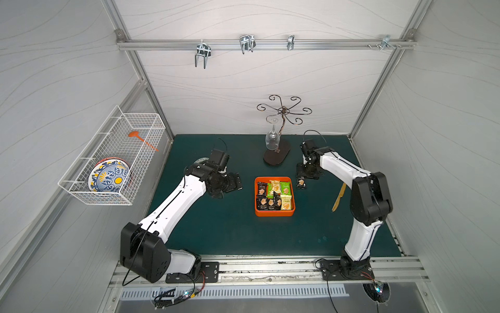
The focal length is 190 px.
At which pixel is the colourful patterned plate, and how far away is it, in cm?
(118, 178), 63.5 cm
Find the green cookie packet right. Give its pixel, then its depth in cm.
(285, 187), 96.7 cm
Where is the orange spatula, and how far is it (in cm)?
(135, 134), 79.2 cm
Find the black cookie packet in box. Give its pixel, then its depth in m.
(262, 202), 0.906 m
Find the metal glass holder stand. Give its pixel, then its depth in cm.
(284, 149), 114.7 cm
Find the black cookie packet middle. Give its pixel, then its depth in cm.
(277, 196), 92.1 cm
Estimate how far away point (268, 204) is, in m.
0.918
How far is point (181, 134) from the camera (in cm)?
122.4
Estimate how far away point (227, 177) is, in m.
0.732
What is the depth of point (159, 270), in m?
0.431
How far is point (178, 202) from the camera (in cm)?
48.0
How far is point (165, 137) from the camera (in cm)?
123.0
